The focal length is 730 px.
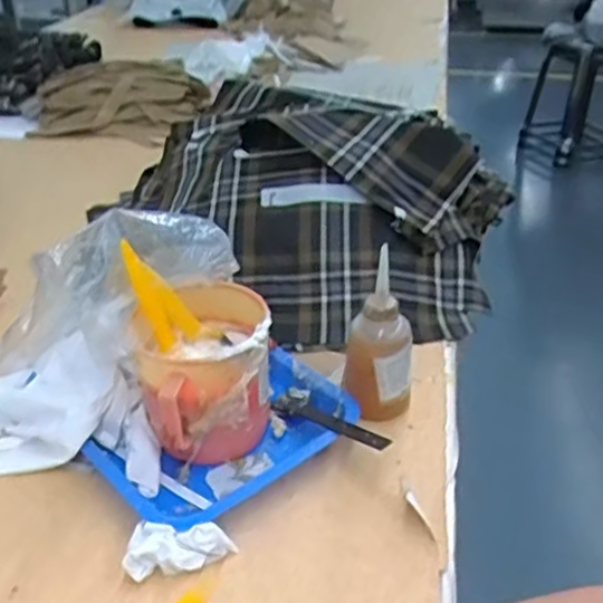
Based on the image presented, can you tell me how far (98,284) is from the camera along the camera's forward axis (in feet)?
1.86

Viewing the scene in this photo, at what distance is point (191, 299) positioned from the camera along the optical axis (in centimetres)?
70.4

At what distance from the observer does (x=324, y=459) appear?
63.7 centimetres

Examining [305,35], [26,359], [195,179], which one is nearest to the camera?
[26,359]

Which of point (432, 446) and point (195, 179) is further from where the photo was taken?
point (195, 179)

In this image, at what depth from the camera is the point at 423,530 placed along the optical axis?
555mm

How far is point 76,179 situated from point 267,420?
77.9 centimetres

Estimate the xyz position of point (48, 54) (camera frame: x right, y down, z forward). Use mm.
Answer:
(-541, -529, 1561)

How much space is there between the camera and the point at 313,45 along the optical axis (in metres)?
1.86

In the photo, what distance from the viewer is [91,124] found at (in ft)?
4.50

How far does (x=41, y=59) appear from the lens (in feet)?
5.06

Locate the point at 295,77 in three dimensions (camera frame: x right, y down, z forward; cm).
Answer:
(-1.5, -53.5, 174.7)

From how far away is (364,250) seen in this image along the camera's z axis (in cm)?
83.5

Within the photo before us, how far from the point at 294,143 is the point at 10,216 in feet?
2.10

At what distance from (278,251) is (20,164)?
0.69 m

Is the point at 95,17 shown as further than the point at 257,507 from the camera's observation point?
Yes

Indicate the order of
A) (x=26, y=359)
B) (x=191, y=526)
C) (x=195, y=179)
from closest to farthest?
(x=191, y=526) < (x=26, y=359) < (x=195, y=179)

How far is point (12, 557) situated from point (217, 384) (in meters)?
0.21

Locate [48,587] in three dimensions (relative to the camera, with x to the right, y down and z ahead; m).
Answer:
(-0.192, 0.217, 0.545)

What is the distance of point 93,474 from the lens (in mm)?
635

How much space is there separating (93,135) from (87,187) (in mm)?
112

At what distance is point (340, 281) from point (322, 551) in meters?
0.34
